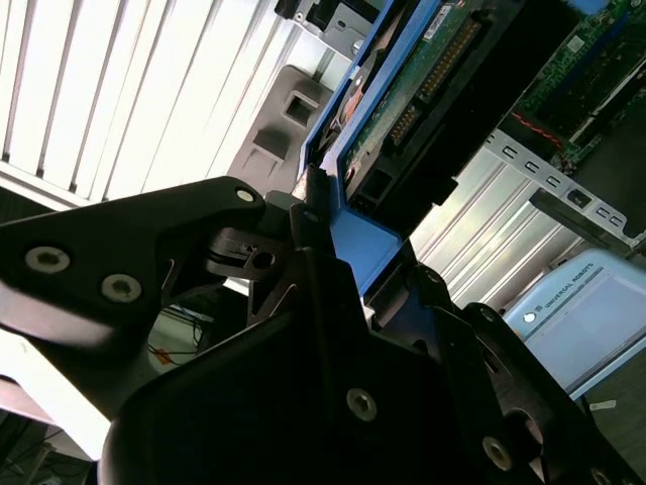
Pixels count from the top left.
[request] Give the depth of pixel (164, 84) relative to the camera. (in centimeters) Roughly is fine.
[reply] 43 centimeters
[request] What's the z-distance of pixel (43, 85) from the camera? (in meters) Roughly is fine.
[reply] 0.43 meters
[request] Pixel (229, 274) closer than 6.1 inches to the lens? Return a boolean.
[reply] true
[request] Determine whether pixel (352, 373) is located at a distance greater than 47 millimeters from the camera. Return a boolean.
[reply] true
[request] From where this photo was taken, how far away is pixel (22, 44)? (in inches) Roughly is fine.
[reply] 16 inches
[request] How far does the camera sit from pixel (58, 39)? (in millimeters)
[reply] 408 millimeters
